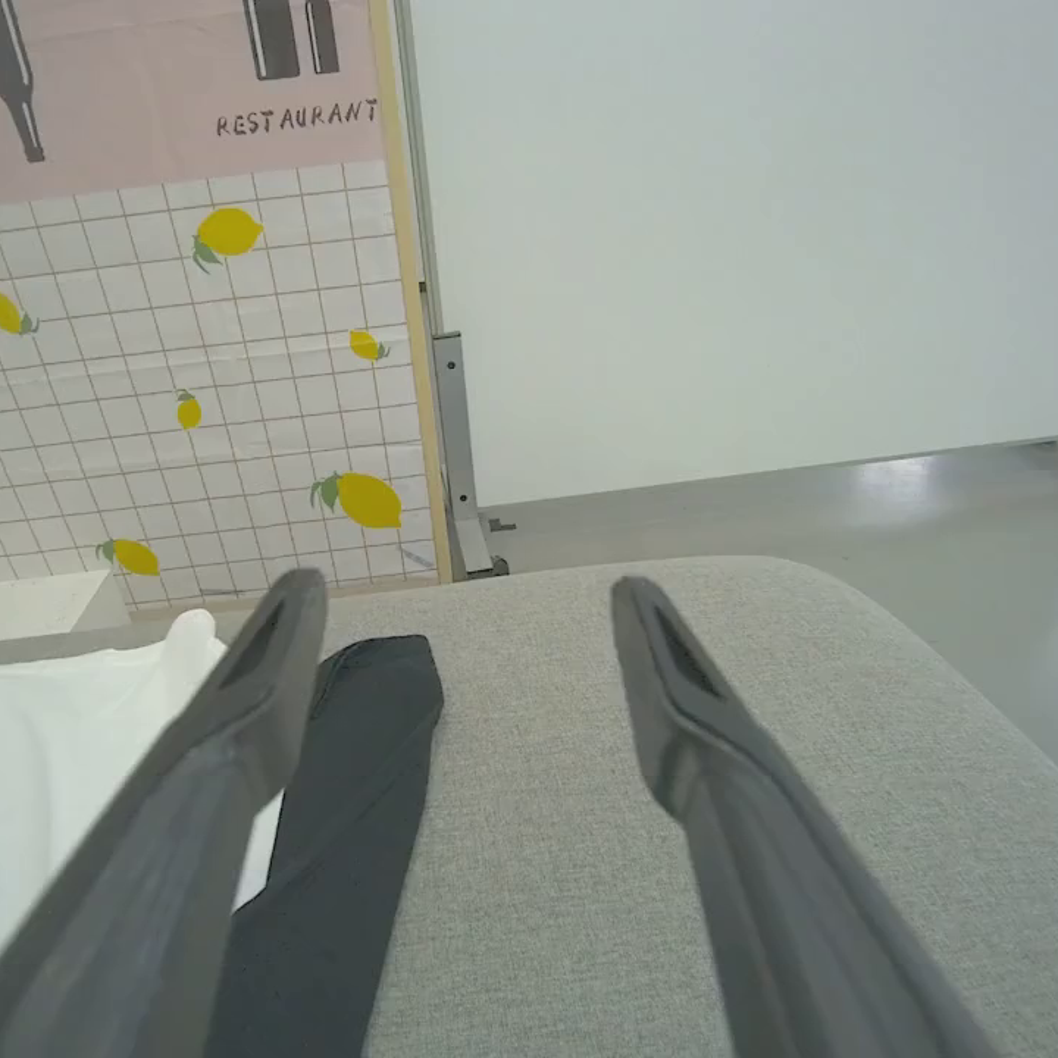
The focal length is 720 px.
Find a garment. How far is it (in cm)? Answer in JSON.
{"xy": [307, 942], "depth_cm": 26.8}
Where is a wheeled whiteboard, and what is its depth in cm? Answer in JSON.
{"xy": [811, 215], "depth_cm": 100.2}
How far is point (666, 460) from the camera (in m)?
1.175
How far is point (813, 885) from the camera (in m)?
0.063
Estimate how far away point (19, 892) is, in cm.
30.7
